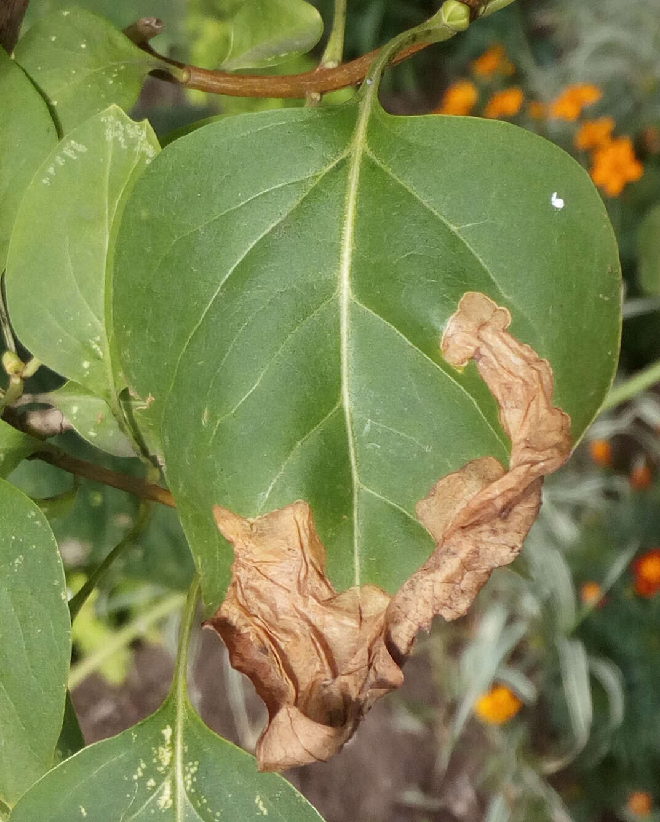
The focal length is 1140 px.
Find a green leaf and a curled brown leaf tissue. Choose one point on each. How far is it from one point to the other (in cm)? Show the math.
Green leaf: at (347, 312), depth ≈ 14.3 cm
Curled brown leaf tissue: at (369, 624), depth ≈ 14.0 cm
Difference across the image ≈ 3.9 cm
Depth difference = 14.3 − 14.0 = 0.3 cm
Distance = √(difference across the image² + depth difference²) = √(3.9² + 0.3²) = 3.9 cm
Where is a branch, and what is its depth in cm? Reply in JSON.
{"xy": [283, 80], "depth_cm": 16.8}
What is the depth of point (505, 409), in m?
0.142
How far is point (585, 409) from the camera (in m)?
0.143
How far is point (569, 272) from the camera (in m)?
0.141
